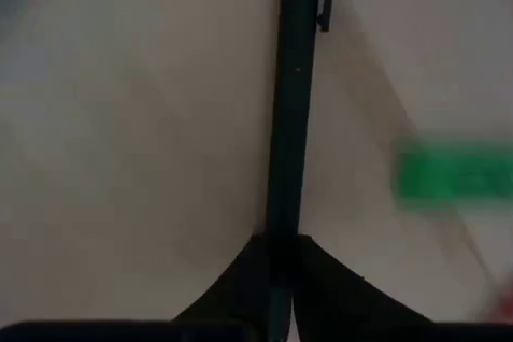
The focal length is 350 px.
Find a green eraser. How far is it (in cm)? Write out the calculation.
Position in the image: (467, 174)
Edge pixels: (466, 140), (466, 204)
Apparent size = 204 - 140 = 64 px
True size ≈ 2.2 cm
Depth = focal length · true size / apparent size = 350 · 2.2 / 64 = 12.0 cm
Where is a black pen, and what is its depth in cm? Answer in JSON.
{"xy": [286, 128], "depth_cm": 9.9}
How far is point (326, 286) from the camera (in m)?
0.071
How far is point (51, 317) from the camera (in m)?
0.105
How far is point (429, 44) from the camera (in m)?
0.107
